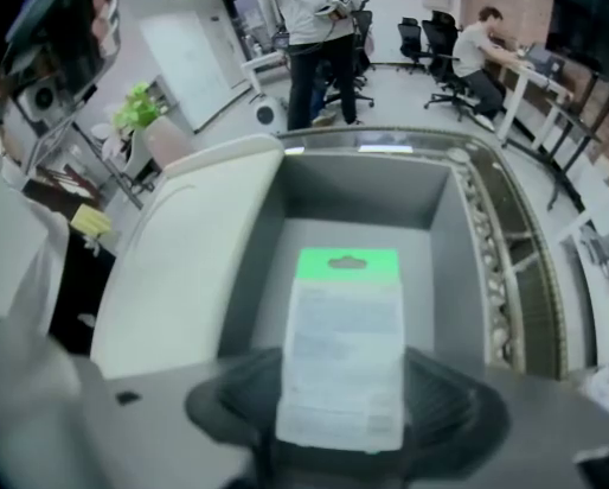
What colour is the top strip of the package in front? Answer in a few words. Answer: Bright green
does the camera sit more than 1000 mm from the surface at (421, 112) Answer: Yes
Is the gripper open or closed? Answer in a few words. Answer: Closed on a package
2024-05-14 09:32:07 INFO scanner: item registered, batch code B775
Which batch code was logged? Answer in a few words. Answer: B775
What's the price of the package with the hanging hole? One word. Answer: Unknown
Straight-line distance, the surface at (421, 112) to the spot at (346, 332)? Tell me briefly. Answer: Close to 2405 mm.
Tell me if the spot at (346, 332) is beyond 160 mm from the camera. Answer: No
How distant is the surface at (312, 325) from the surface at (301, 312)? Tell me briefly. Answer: Looks like 9 mm.
